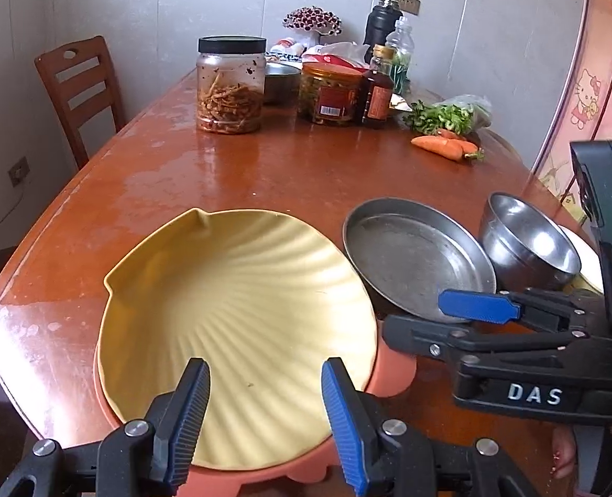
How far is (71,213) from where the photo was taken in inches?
10.02

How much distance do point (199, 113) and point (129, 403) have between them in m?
0.406

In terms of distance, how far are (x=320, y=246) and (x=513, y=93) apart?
1640mm

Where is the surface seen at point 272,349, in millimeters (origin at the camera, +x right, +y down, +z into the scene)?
(-18, 55, 170)

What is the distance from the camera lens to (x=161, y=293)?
17.0 centimetres

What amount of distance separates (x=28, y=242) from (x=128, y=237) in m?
0.110

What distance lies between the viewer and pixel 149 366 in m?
0.143

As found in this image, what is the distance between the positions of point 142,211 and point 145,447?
0.250 m

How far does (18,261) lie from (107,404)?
19.1 cm

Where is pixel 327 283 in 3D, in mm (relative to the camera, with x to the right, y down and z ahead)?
(13, 21, 194)

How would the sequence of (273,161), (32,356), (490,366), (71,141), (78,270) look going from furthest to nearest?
(71,141) > (273,161) > (78,270) > (32,356) > (490,366)

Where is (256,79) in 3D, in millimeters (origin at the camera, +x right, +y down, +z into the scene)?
(-61, -233, 394)

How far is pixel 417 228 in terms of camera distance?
30.4cm

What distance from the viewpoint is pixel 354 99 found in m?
0.493

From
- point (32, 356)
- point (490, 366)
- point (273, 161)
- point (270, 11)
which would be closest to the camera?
point (490, 366)

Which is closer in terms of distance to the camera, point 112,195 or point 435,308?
point 435,308

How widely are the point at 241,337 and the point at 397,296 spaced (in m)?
0.126

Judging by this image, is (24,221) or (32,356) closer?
(32,356)

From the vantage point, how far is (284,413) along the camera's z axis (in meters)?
0.142

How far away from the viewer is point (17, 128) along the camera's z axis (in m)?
0.746

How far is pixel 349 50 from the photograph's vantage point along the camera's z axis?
695 mm

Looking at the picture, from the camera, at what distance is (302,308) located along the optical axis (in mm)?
188

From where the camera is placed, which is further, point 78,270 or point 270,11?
point 270,11
